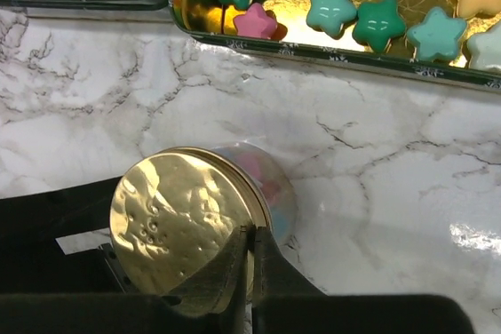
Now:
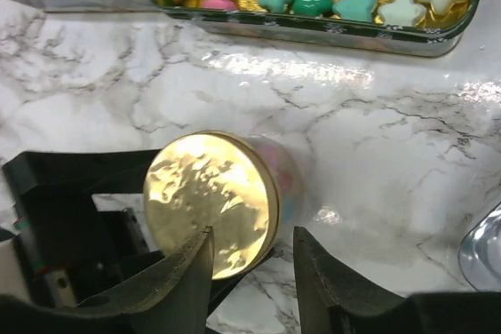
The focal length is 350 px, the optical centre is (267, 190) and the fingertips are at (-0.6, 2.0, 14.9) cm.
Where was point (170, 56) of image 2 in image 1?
[187, 77]
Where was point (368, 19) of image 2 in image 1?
[456, 50]
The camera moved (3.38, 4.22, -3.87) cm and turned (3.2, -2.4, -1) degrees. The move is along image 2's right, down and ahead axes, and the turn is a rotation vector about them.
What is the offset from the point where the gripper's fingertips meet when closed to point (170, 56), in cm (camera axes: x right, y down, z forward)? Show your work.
In image 1: (187, 77)
Lens distortion: small
With the camera's turn undone = (187, 77) rotated by (-3.2, 2.4, 1) degrees = (205, 98)
Disparity in y = 98 - 56 = 42 px
Pixels from centre = 98 - 190 = -92 px
Depth = (focal length * move down - pixels from centre * move ahead) / disparity = (350 * 4.22 - (-92) * (-3.87)) / 42 = (1477 - 356.04) / 42 = 1120.96 / 42 = 26.7 cm
Right of the camera = (x - centre x) * depth / focal length = (170 - 267) * 26.7 / 350 = -7.4 cm
Down from the camera = (y - centre y) * depth / focal length = (56 - 190) * 26.7 / 350 = -10.2 cm
Offset = (right, down, depth) - fingertips = (-7.4, -10.2, 26.7) - (-0.6, 2.0, 14.9) = (-6.8, -12.2, 11.8) cm
Between the fingers? no
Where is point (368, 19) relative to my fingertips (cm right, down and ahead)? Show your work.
In image 1: (456, 50)
Lens distortion: small
With the camera's turn undone = (456, 50) rotated by (-3.2, 2.4, 1) degrees = (474, 73)
Disparity in x = 474 - 368 = 106 px
Pixels from centre = 474 - 267 = 207 px
Depth = (focal length * move right - pixels from centre * move ahead) / disparity = (350 * 3.38 - 207 * (-3.87)) / 106 = (1183 - (-801.09)) / 106 = 1984.09 / 106 = 18.7 cm
Right of the camera = (x - centre x) * depth / focal length = (368 - 267) * 18.7 / 350 = 5.4 cm
Down from the camera = (y - centre y) * depth / focal length = (19 - 190) * 18.7 / 350 = -9.1 cm
Offset = (right, down, depth) - fingertips = (5.4, -9.1, 18.7) - (-0.6, 2.0, 14.9) = (6.0, -11.1, 3.8) cm
Between the fingers? no
